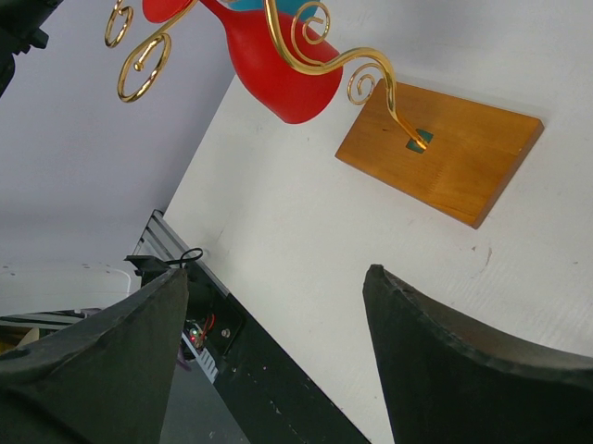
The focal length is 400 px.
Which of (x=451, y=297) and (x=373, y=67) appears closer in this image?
(x=451, y=297)

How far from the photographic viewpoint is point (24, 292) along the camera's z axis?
476mm

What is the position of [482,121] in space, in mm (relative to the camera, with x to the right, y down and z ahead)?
(194, -105, 426)

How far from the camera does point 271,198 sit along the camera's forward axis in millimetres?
641

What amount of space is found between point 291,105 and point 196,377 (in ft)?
1.561

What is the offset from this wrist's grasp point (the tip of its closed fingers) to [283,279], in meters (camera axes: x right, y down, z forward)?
(-0.012, 0.064, 0.426)

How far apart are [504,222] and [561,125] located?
0.107 meters

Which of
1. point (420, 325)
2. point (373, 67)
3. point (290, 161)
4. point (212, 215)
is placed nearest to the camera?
point (420, 325)

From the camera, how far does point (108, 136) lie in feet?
2.476

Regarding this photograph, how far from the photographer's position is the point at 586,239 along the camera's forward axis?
35.8 cm

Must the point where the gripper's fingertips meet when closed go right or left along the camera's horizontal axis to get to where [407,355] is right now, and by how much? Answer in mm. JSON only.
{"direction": "right", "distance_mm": 36}

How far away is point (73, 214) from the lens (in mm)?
784

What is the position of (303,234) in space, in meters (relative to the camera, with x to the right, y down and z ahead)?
(0.009, 0.018, 0.575)

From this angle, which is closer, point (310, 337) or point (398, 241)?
point (398, 241)

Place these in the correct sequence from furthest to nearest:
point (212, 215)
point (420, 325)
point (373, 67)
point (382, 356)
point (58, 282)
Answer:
1. point (212, 215)
2. point (373, 67)
3. point (58, 282)
4. point (382, 356)
5. point (420, 325)

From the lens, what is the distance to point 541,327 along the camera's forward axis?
36.0 centimetres

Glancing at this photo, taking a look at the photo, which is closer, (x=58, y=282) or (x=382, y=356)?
(x=382, y=356)

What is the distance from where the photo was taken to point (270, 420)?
1.700 feet

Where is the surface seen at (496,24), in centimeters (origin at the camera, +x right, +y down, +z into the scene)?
(23.1, -22.9, 47.2)

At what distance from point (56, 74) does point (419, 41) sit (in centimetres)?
58.3

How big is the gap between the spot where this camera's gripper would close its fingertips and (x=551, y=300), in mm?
319

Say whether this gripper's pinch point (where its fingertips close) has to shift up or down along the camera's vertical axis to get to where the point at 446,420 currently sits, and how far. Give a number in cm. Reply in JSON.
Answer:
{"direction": "down", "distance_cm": 2.0}

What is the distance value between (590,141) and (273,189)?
1.340ft

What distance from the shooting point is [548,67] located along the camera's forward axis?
0.420 metres

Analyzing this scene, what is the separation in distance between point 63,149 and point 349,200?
544 millimetres

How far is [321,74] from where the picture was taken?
0.343 metres

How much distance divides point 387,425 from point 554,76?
0.398 m
